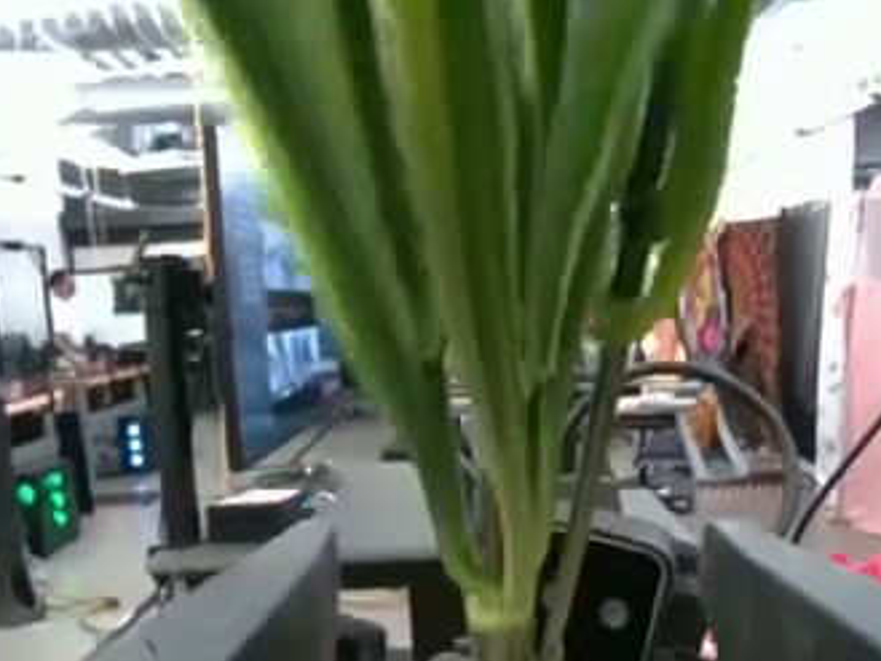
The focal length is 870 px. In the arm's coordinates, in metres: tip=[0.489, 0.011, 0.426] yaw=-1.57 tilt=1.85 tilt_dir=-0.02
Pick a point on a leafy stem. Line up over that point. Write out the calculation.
Leafy stem: at (504, 469)
Where the gripper would land: (526, 574)
Error right in the image ≈ -0.002 m
Error up in the image ≈ -0.002 m
Image right, in the arm's axes = (cos(yaw), sin(yaw)) = (cos(-1.57), sin(-1.57)) = (0.001, -1.000)
Image up, in the arm's axes = (-sin(yaw), cos(yaw)) = (1.000, 0.001)
Move = error right × image right + error up × image up = -0.002 × (0.001, -1.000) + (-0.002) × (1.000, 0.001) = (-0.002, 0.002) m
New position = tip + move = (0.489, 0.011) + (-0.002, 0.002) = (0.487, 0.013) m
Distance to move = √((-0.002)² + 0.002²) = 0.003 m
Lined up before moving (within 0.02 m)? 0.003 < 0.02, so yes
